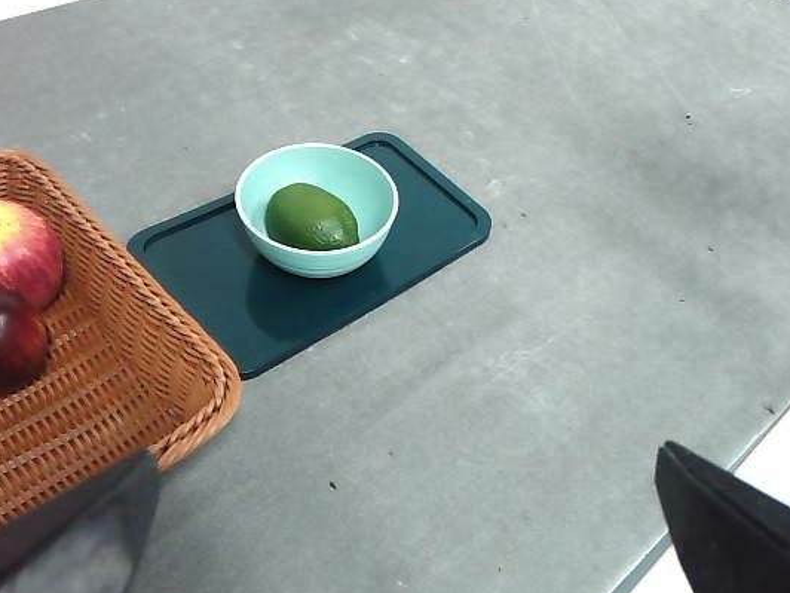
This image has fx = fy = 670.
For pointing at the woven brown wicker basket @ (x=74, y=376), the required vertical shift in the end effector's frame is down.
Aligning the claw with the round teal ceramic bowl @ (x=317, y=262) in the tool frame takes 6.8 cm to the left and 7.1 cm down.
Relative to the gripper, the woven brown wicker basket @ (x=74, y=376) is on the left.
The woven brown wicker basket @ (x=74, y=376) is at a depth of 43.9 cm.
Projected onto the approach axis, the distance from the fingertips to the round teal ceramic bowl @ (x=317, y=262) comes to 35.7 cm.
